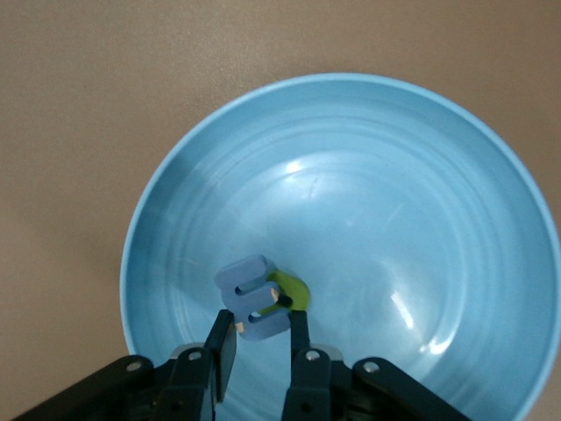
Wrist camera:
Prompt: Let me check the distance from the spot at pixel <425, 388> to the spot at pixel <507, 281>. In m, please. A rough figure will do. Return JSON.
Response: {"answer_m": 0.09}

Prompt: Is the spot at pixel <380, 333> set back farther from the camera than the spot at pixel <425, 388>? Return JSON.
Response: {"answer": true}

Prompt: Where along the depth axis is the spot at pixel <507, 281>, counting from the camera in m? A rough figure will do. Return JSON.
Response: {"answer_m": 0.16}

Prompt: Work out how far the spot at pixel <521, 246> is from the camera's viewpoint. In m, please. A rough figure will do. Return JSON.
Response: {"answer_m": 0.16}

